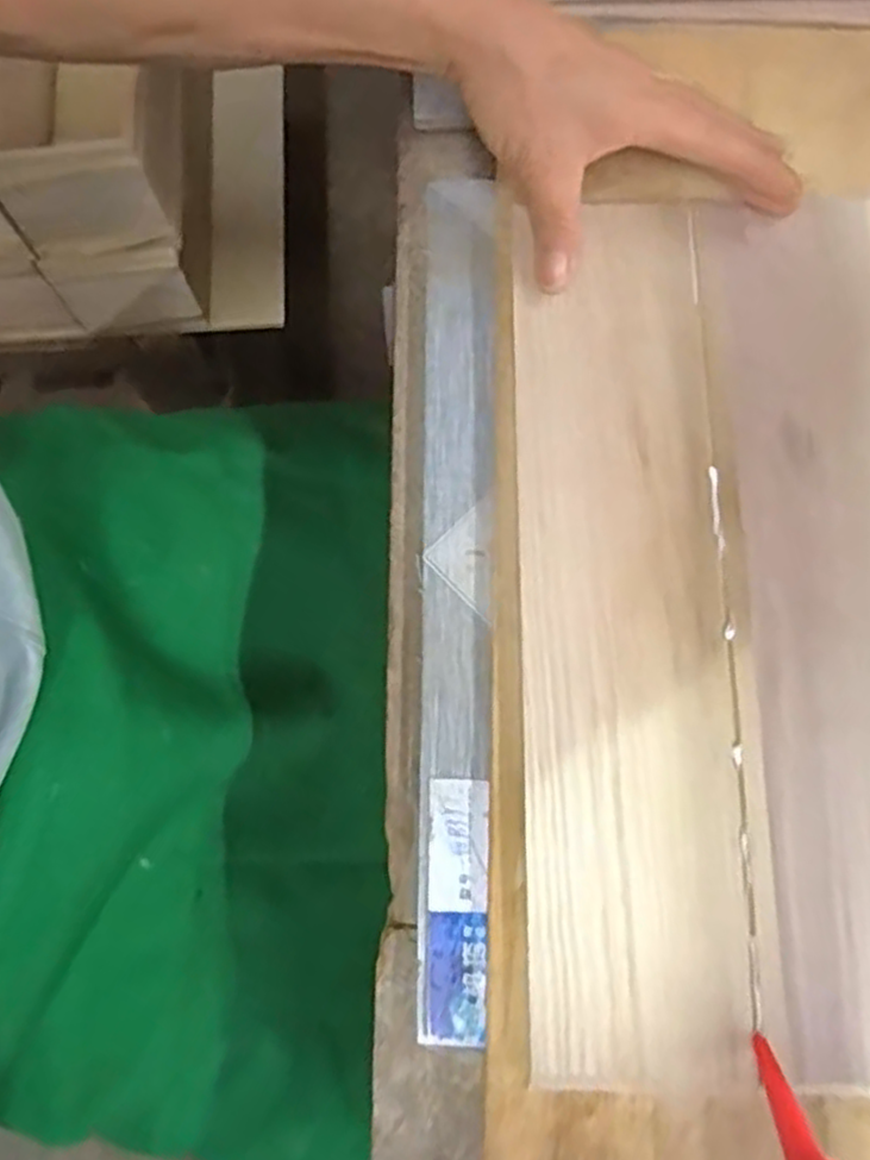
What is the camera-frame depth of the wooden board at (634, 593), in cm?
35.1
